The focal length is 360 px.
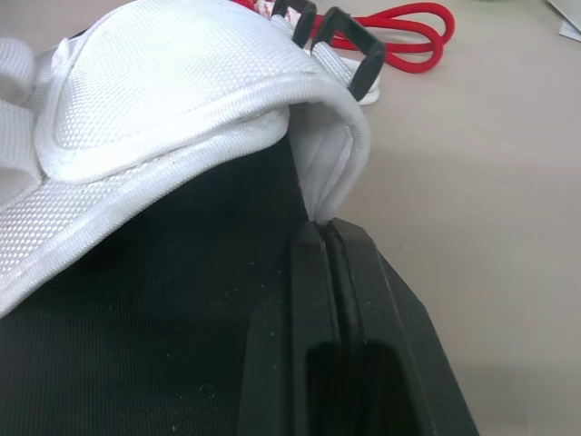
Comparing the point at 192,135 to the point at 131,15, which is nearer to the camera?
the point at 192,135

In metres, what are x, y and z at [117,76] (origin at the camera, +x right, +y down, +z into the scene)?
(-0.046, -0.038, 0.095)

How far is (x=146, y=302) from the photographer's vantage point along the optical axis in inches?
3.70

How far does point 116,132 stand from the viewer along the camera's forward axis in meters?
0.080

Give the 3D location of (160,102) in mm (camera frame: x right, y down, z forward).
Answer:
(-29, -25, 79)

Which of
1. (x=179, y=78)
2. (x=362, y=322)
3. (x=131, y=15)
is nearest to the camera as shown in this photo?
(x=362, y=322)

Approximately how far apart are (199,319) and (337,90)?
0.065 m

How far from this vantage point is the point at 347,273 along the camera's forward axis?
0.220ft

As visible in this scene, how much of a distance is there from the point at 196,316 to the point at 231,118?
0.053 m

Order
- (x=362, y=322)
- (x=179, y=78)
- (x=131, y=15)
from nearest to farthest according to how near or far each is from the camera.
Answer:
(x=362, y=322) → (x=179, y=78) → (x=131, y=15)

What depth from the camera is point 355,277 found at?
66 mm

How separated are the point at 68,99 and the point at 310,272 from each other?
0.271 ft

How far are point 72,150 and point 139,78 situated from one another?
0.95 inches

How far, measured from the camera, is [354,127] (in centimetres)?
7.9

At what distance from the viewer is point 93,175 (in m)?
0.077

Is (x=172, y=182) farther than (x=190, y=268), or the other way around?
(x=190, y=268)

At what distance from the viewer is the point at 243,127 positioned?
71 mm

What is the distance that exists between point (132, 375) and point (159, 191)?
47 millimetres

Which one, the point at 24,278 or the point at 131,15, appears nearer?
the point at 24,278

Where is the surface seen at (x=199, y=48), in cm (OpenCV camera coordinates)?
(-2.2, -4.1, 8.7)

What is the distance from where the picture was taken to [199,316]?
0.093m

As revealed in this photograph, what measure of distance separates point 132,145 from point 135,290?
0.134 feet

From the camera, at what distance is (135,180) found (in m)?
0.072
